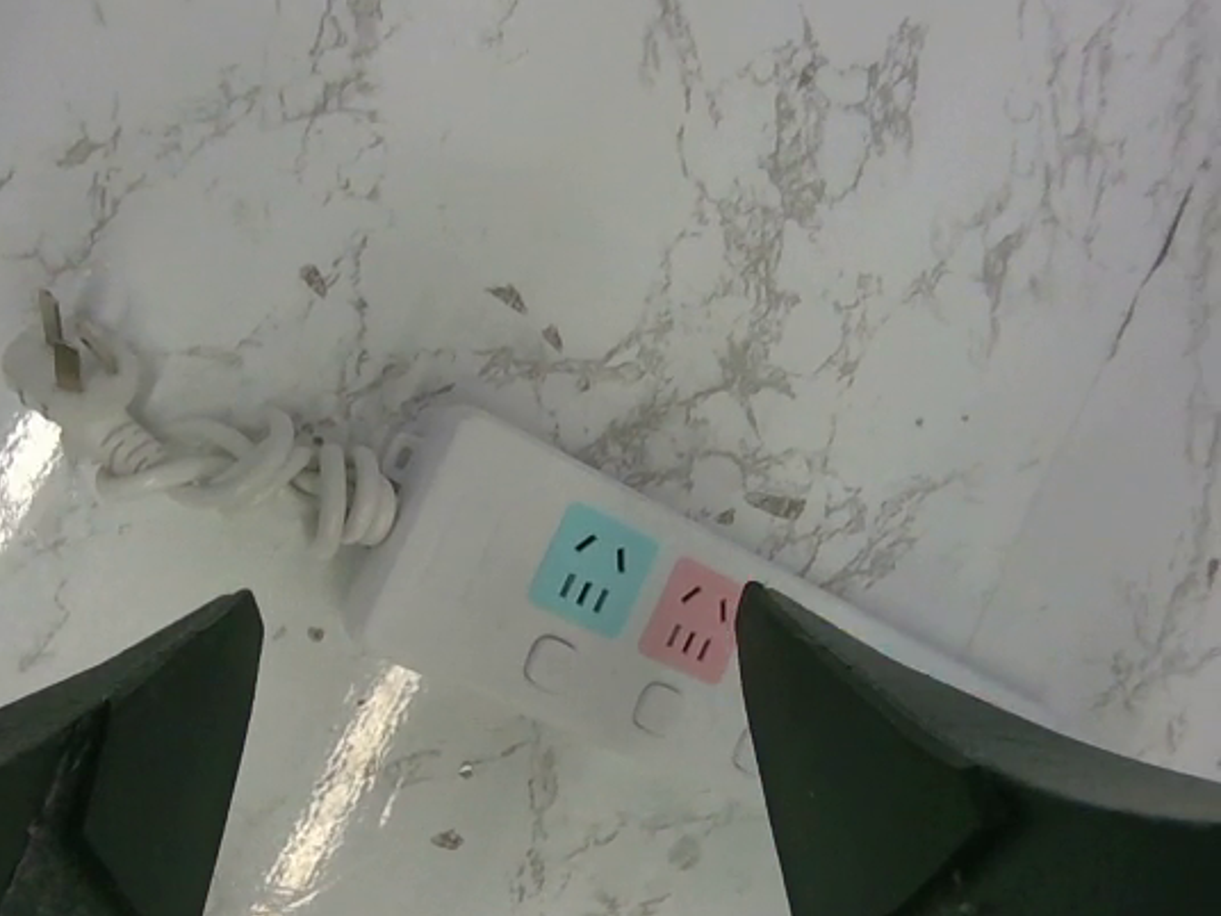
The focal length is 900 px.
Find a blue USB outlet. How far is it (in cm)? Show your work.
Location: (591, 575)
Edges: (569, 619), (617, 523)
Apparent size = sqrt((617 - 569)**2 + (619 - 523)**2) = 107 px
Actual size ~ 3.3 cm
Depth = focal length * actual size / apparent size = 900 * 3.3 / 107 = 27.8 cm
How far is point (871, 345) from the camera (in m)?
0.338
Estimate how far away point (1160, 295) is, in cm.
38.1
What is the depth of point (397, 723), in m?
0.294
